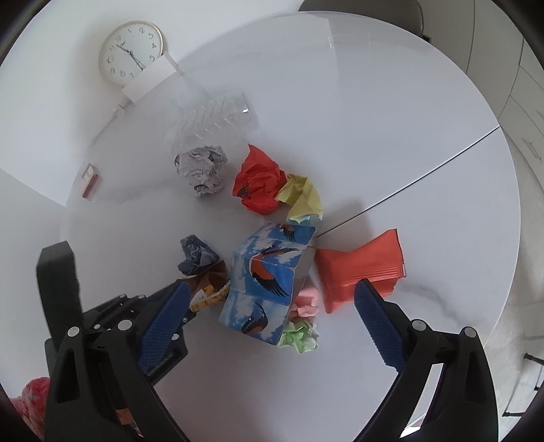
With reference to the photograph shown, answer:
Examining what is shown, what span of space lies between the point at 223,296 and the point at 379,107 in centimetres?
28.0

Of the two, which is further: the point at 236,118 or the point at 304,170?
the point at 236,118

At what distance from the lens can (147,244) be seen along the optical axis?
25.2 centimetres

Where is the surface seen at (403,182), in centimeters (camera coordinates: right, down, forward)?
(13.0, -4.2, 17.5)

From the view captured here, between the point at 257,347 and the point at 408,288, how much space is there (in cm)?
14.4

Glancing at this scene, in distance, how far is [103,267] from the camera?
279mm

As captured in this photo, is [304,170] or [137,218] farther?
[137,218]

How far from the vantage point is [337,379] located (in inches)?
5.40

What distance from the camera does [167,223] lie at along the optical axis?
0.818ft

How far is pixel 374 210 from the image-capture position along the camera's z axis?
176mm

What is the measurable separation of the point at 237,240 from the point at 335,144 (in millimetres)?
148

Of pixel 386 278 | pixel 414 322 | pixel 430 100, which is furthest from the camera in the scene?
pixel 430 100

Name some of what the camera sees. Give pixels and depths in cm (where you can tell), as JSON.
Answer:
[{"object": "flat red wrapper", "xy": [360, 272], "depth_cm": 13.9}, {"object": "crumpled red paper", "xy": [258, 183], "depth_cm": 17.6}, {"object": "yellow paper wad", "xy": [303, 200], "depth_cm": 17.6}, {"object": "clear plastic container", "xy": [214, 119]}, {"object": "newsprint ball", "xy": [202, 170], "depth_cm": 19.9}, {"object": "folded bird-print carton", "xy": [269, 282], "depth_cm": 14.3}]

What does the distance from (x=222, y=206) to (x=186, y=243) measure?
0.059 m

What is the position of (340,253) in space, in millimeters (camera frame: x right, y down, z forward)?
(53, 22, 156)

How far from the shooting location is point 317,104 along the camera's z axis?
0.239 meters

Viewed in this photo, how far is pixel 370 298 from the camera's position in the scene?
90mm

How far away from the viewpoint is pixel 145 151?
340 millimetres
